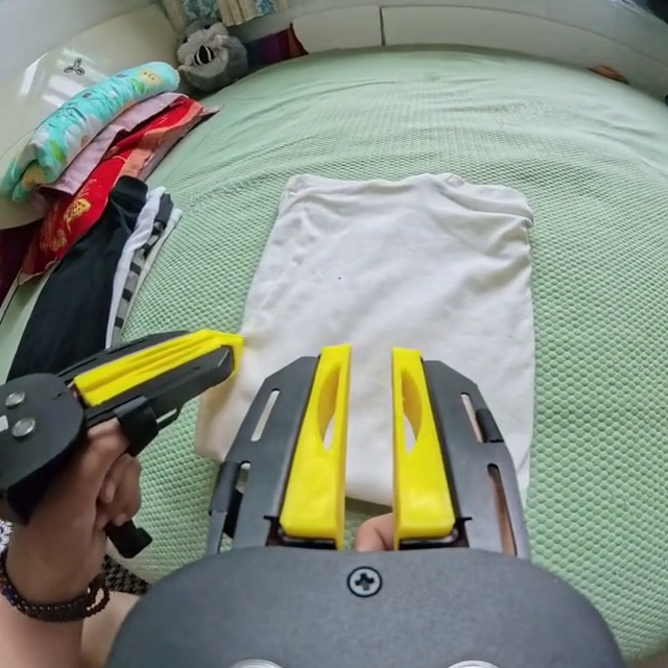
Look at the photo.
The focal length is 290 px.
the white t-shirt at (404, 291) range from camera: 25 centimetres
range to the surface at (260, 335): 25 centimetres
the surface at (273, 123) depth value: 55 centimetres
